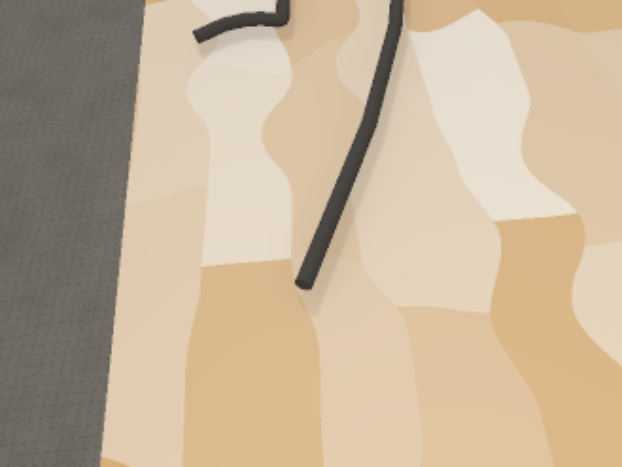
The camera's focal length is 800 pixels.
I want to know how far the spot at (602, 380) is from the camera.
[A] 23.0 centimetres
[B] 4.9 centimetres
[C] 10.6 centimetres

[A]

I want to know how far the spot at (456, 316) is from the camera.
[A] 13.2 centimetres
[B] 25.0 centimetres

[B]

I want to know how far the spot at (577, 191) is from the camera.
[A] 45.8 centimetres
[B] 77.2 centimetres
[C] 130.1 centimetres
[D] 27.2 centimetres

[D]

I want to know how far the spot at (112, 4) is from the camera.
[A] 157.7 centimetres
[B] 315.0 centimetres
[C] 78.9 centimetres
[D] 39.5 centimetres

[A]

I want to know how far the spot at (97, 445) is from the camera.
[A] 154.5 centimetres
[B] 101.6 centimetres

[B]

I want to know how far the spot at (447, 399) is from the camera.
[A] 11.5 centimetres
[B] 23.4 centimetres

[B]

